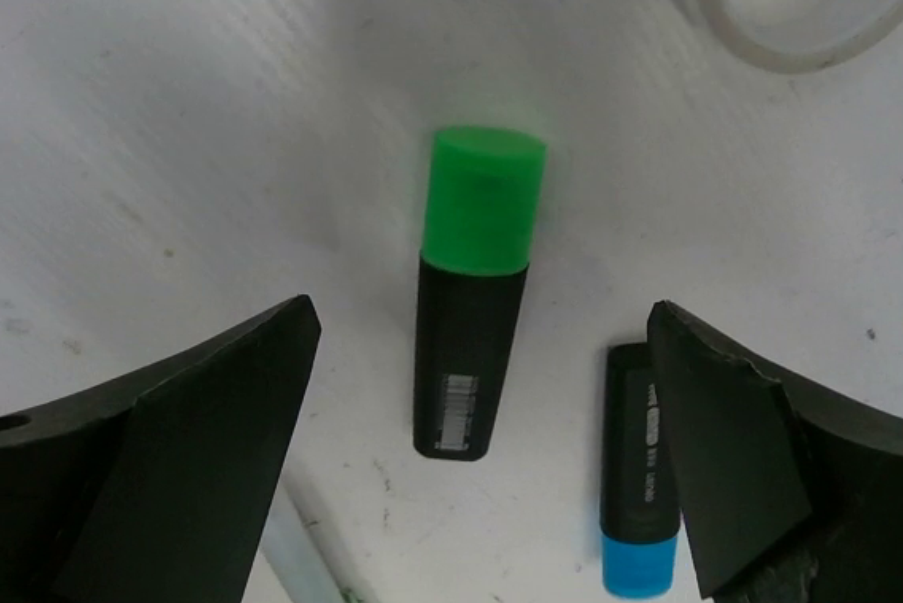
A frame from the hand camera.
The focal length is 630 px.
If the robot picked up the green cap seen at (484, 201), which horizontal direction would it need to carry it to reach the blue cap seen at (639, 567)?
right
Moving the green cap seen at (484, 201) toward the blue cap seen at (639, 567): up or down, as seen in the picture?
down
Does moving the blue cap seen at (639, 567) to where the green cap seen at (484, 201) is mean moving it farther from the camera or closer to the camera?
closer
